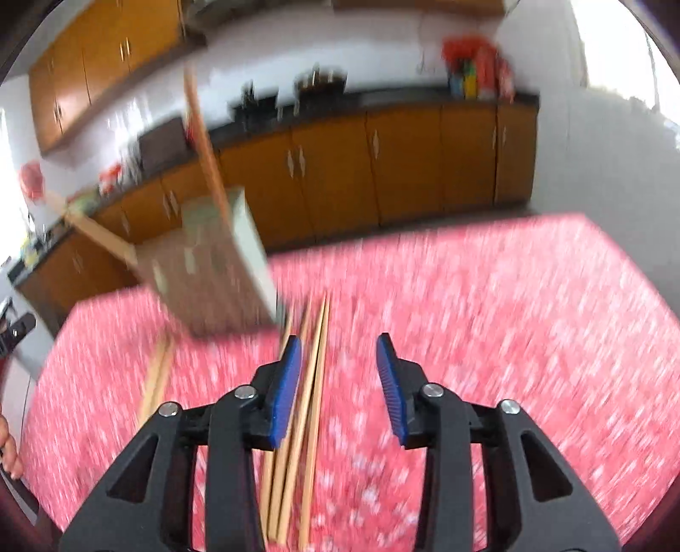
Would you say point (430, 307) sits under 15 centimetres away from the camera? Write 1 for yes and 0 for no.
0
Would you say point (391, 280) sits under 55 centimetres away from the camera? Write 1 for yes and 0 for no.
1
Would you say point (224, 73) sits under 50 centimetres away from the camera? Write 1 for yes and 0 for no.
0
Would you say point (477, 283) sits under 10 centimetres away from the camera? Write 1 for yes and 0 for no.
0
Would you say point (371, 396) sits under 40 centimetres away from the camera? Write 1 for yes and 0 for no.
1
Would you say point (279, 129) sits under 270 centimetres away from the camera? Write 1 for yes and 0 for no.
1
